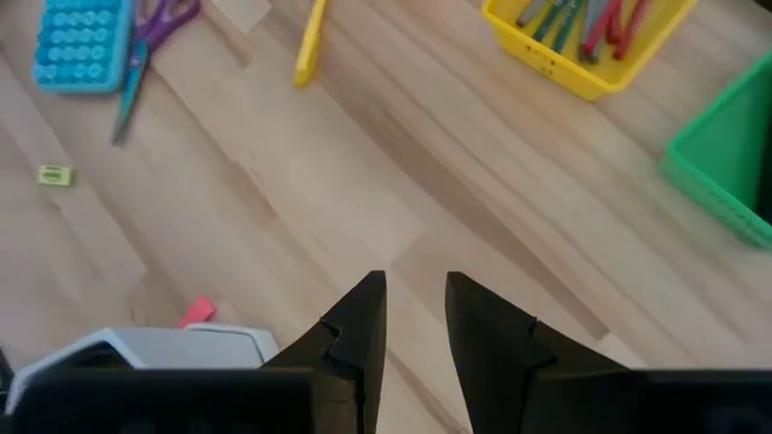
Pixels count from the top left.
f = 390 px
How deep is the yellow bin at (594, 80) relative to the fingertips, in the gripper's pointing direction in centimeters?

17.9

How far ahead of the fingertips is the green bin at (714, 156), measured along the gripper's pointing direction in centimeters?

18.7

sideways move needed to align with the green bin at (714, 156) in centimeters? Positive means right.

23.2

My camera shows the yellow bin at (594, 80); should I move up or down in this frame to point straight at it?

up

Gripper needs to go left or right to reach the yellow bin at (594, 80)?

right

